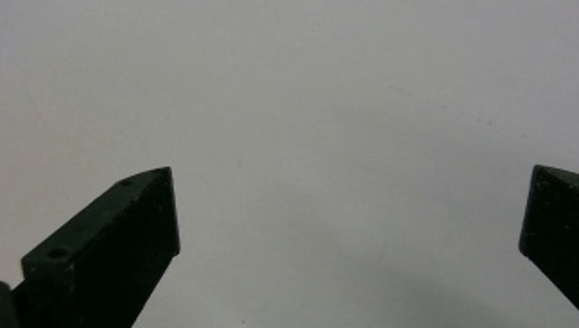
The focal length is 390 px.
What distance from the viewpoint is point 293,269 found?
14.9cm

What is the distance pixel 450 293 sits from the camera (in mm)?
133

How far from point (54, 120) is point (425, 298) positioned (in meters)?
0.218

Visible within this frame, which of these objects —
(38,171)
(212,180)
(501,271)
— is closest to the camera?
(501,271)

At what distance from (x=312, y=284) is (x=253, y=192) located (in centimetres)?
5.0

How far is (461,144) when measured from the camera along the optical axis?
170 mm

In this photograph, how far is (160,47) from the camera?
0.261 metres

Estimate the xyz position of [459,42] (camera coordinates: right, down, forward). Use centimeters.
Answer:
(9.7, -6.9, 21.3)

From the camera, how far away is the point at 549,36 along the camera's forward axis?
20.3cm

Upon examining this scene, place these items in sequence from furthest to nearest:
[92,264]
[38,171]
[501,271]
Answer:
[38,171] > [501,271] > [92,264]

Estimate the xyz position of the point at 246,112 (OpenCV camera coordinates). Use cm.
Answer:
(-2.2, -2.8, 20.7)

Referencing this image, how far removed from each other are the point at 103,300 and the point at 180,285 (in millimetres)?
91

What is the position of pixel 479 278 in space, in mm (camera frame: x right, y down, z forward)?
(67, 41, 134)

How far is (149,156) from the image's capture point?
0.199 meters

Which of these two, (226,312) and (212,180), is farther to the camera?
(212,180)

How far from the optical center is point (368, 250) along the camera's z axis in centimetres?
14.8

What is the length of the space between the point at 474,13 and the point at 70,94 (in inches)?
9.86

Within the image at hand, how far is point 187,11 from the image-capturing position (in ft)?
0.933

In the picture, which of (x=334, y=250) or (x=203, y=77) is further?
(x=203, y=77)

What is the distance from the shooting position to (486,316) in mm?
126

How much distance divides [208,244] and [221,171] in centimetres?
3.8

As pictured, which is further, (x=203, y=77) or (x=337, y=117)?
(x=203, y=77)

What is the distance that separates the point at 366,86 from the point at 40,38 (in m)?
0.247
